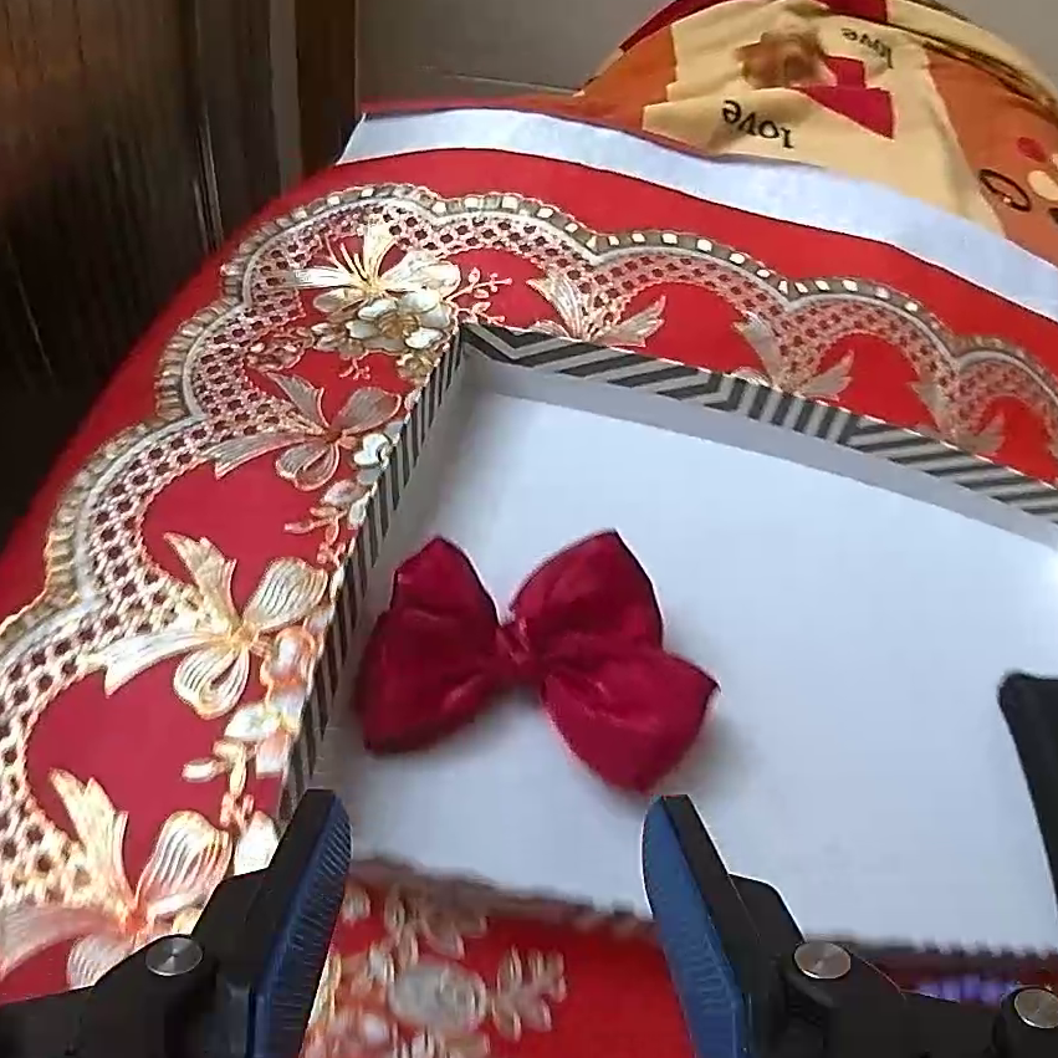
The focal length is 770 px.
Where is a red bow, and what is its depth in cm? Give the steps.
Pixel: (581, 635)
Opposite edges: (376, 623), (707, 674)
Size in the image = √((707 − 376)² + (674 − 623)²) = 335 px
Physical size ≈ 10.5 cm
Distance = focal length × physical size / size in the image = 770 × 10.5 / 335 = 24.1 cm
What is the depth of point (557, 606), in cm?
23.7
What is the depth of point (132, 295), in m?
0.50
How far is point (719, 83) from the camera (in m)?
0.41
